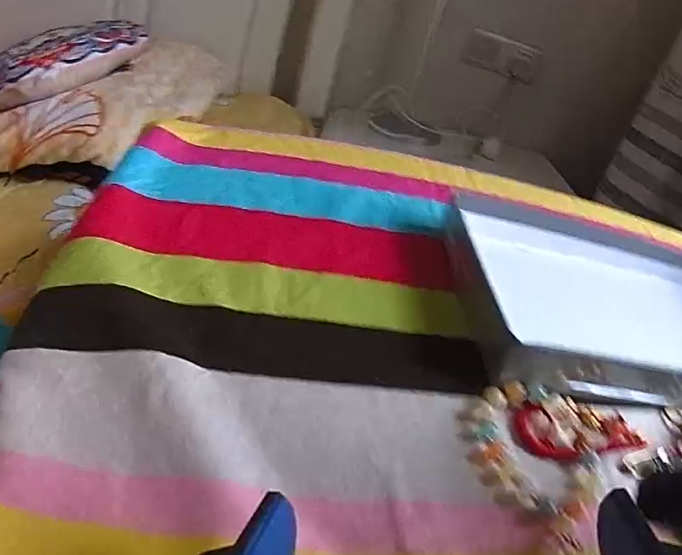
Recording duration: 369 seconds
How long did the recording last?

369 seconds

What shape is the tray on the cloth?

It is rectangular with low, straight sides.

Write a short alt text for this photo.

A robot gripper reaches over a colourful striped cloth holding jewellery and a tray, with a bed in the background.

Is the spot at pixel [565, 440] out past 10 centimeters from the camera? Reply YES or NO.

YES

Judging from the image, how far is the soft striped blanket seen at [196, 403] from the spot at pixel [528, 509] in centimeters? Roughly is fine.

15 centimeters

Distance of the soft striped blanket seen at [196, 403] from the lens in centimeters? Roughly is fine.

22 centimeters

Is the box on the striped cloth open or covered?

Open

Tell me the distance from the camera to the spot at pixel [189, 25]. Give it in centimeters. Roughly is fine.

101 centimeters

